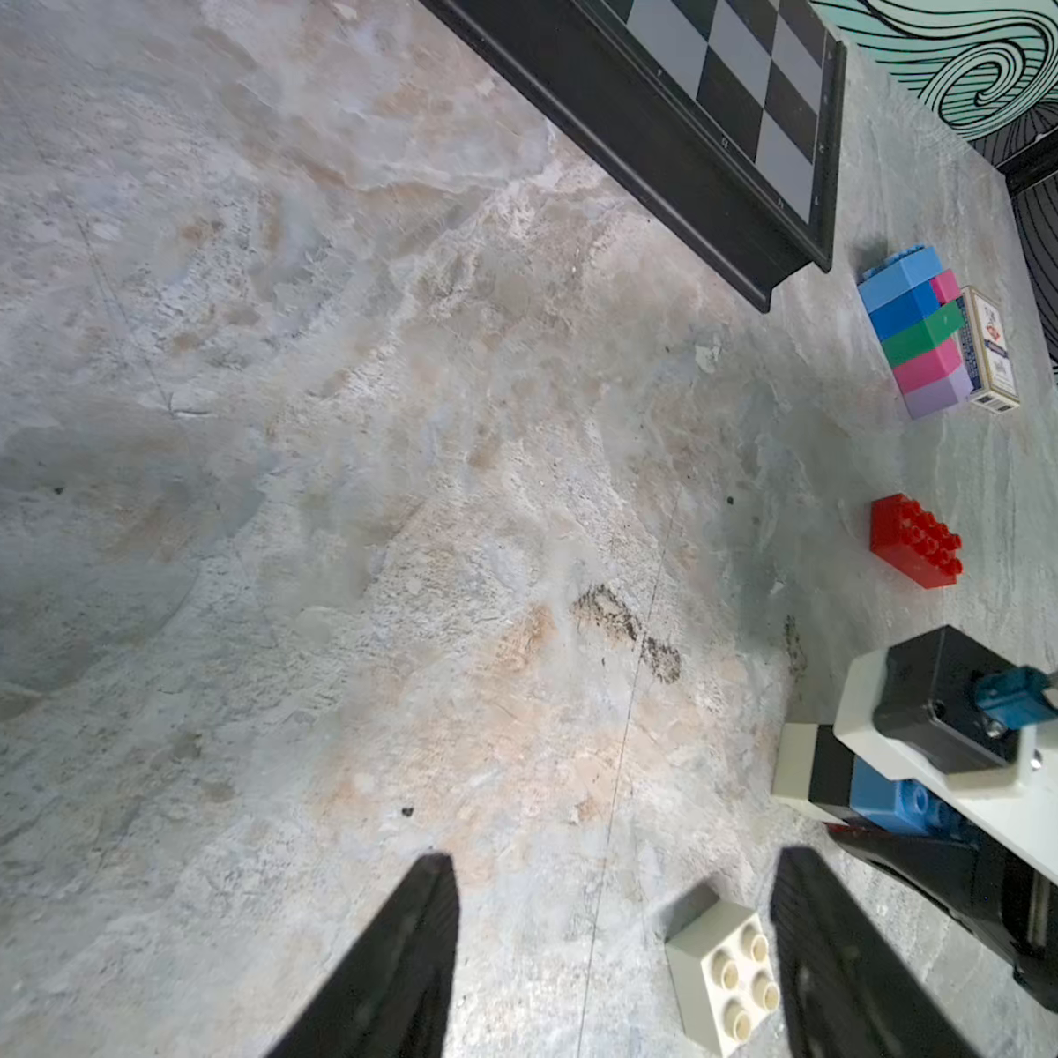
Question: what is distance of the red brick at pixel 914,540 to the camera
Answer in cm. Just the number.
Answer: 34.7

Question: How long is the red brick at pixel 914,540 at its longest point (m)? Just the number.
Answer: 0.072

